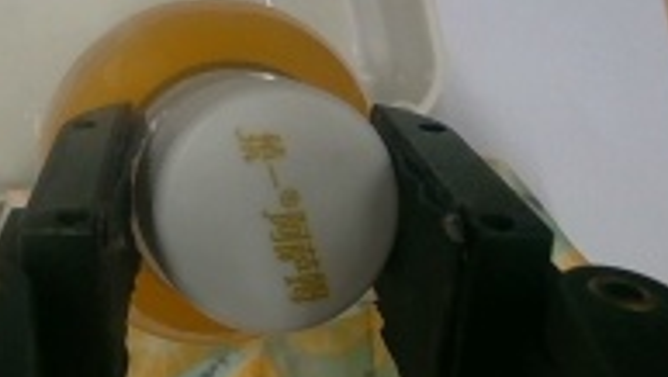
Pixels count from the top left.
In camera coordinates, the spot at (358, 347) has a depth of 334 mm.
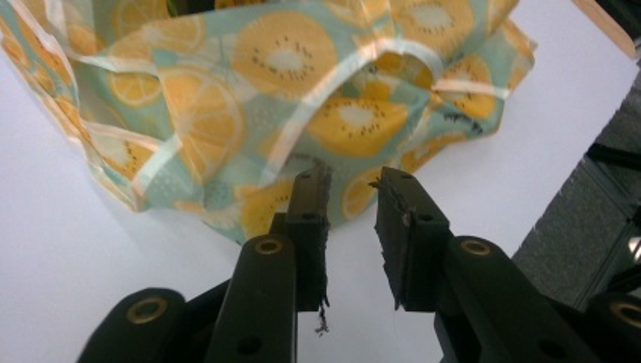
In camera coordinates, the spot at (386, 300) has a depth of 202 mm.
